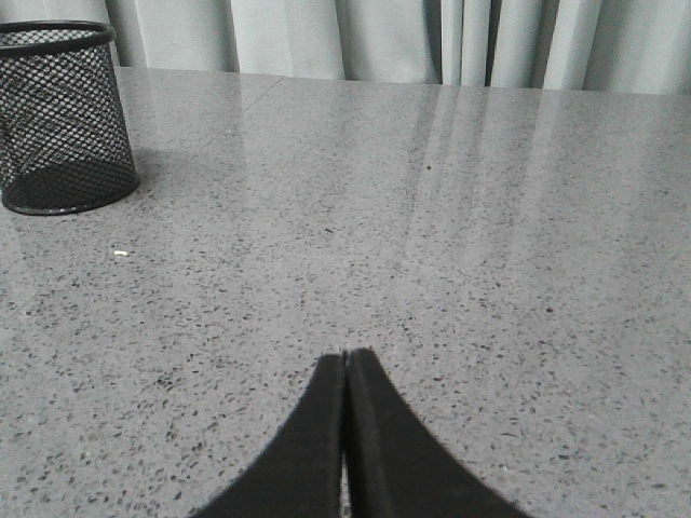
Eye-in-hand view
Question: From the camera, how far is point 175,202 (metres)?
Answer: ~0.336 m

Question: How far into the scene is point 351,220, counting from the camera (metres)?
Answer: ~0.318 m

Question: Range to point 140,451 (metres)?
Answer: ~0.176 m

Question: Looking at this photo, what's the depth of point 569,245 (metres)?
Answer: ~0.295 m

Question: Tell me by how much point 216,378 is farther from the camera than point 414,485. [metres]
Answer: ~0.139 m

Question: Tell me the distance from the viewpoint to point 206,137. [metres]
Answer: ~0.441 m

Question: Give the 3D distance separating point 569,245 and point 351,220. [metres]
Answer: ~0.124 m

